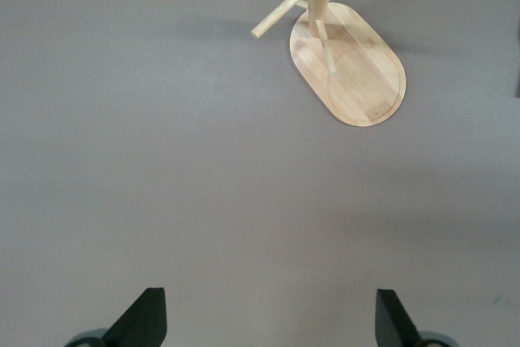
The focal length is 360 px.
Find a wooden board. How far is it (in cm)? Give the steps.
Location: (362, 95)
Edges: (315, 91), (380, 37)
Apparent size = sqrt((380 - 315)**2 + (91 - 37)**2) = 85 px
Physical size ~ 13.5 cm
Distance = focal length * physical size / apparent size = 360 * 13.5 / 85 = 57.2 cm
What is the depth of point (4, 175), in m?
0.657
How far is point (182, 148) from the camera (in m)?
0.632
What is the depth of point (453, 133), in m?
0.603
